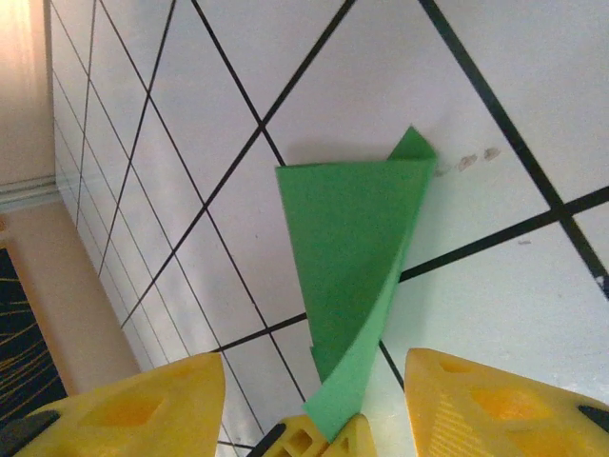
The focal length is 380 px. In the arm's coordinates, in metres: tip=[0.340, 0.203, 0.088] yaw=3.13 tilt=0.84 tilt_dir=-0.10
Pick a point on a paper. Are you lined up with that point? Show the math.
Paper: pixel (352, 238)
Spot straight below the gripper: (462, 270)
Offset right in the image: about -0.050 m
Offset up in the image: about -0.003 m
Image right, in the arm's axes = (cos(yaw), sin(yaw)) = (cos(3.13), sin(3.13)) = (-1.000, 0.012)
Image up, in the arm's axes = (-sin(yaw), cos(yaw)) = (-0.012, -1.000)
Move = offset right * image right + offset up * image up = -0.050 * (-1.000, 0.012) + (-0.003) * (-0.012, -1.000) = (0.050, 0.002) m
New position = tip + move = (0.340, 0.203) + (0.050, 0.002) = (0.390, 0.205) m
Length of the move = sqrt(0.050^2 + 0.002^2) = 0.050 m
Lined up (within 0.02 m)? 0.050 >= 0.02, so no
